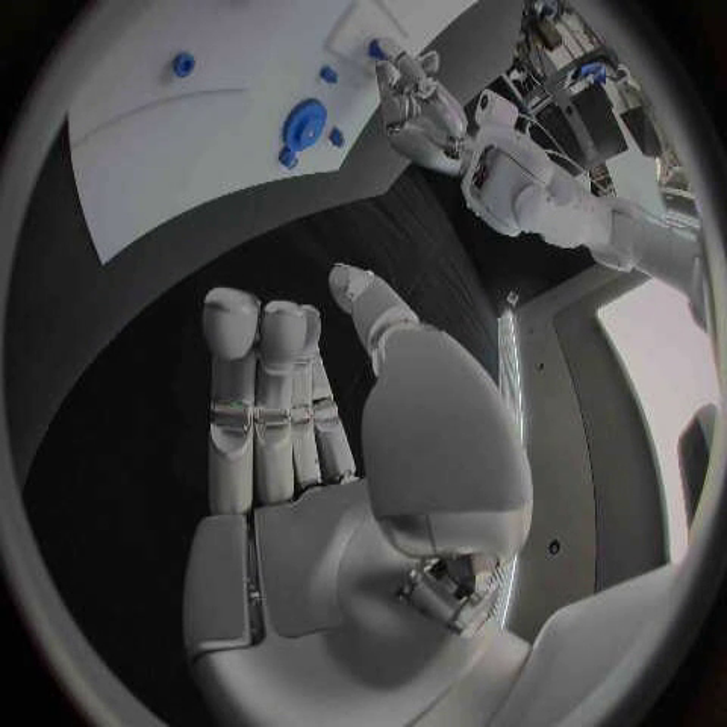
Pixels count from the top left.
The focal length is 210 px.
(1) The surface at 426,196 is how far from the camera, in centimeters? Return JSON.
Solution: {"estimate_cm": 183.1}
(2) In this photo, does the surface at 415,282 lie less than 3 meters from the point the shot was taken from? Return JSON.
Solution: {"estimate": true}
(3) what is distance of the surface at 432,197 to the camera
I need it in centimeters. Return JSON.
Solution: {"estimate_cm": 195.9}
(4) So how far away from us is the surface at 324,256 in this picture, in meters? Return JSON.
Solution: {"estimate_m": 0.835}
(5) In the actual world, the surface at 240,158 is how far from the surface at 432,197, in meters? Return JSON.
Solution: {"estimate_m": 2.449}
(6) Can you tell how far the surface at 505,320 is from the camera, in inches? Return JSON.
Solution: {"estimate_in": 86.1}
